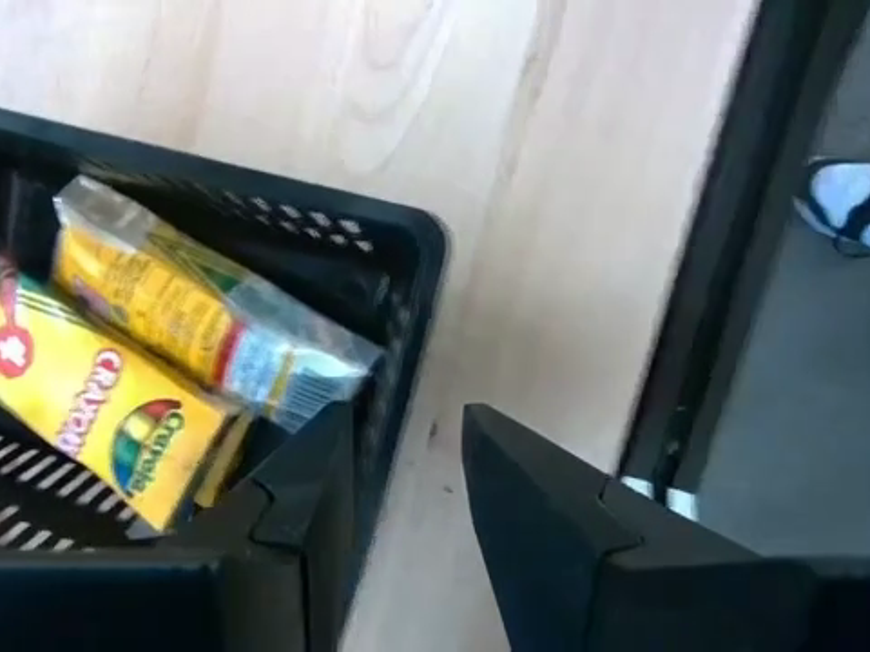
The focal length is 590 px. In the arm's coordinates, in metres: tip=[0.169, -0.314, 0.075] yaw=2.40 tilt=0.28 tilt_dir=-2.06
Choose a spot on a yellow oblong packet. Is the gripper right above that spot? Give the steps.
Yellow oblong packet: pixel (104, 401)
Spot straight below the gripper: (401, 418)
Offset right in the picture ≈ -0.077 m
Offset up in the picture ≈ -0.002 m
Picture right, in the arm's axes = (cos(yaw), sin(yaw)) = (cos(2.40), sin(2.40)) = (-0.737, 0.675)
Picture up, in the arm's axes = (-sin(yaw), cos(yaw)) = (-0.675, -0.737)
Move = offset right · picture right + offset up · picture up = -0.077 · (-0.737, 0.675) + (-0.002) · (-0.675, -0.737) = (0.058, -0.051) m
Goal = tip + move = (0.169, -0.314) + (0.058, -0.051) = (0.227, -0.365) m
Distance to move = √(0.058² + (-0.051)²) = 0.077 m
Lined up (within 0.02 m)? 0.077 ≥ 0.02, so no
